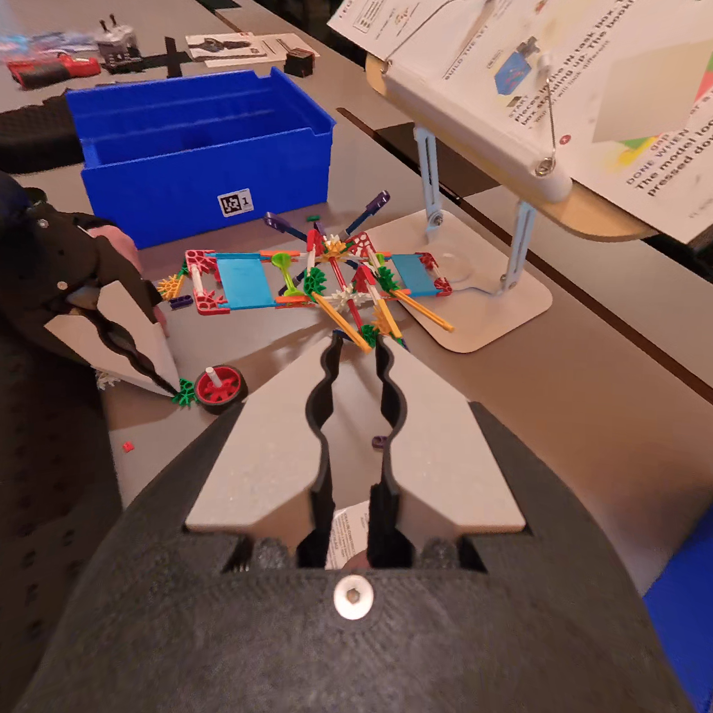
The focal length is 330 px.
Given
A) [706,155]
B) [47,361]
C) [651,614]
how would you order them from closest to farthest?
[706,155] < [651,614] < [47,361]

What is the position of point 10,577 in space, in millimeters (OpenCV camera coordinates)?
(-221, 142, 207)

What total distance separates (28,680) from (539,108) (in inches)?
18.83

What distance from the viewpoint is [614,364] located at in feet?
1.127

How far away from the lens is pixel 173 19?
3.383 feet

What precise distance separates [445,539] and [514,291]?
39.3 centimetres

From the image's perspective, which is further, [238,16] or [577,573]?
[238,16]

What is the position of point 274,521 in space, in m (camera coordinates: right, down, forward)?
(-0.016, 0.032, 0.063)

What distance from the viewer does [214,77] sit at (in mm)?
492

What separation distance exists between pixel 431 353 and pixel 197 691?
0.326 m

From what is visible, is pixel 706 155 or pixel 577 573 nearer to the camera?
pixel 577 573

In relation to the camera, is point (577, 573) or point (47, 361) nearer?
point (577, 573)

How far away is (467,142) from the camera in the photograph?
0.259m

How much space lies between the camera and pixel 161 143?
508mm

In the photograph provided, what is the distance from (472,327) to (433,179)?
18.2 cm

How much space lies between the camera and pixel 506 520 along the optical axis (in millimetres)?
63

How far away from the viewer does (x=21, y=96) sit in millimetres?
669

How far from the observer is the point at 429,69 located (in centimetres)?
29.9

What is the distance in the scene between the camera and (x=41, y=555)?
0.701 feet

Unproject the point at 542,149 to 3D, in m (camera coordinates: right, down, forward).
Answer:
(0.119, -0.131, 0.215)

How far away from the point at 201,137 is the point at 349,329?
483 millimetres

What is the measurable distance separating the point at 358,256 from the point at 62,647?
0.347 meters

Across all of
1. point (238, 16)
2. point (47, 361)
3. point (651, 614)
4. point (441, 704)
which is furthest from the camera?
point (238, 16)
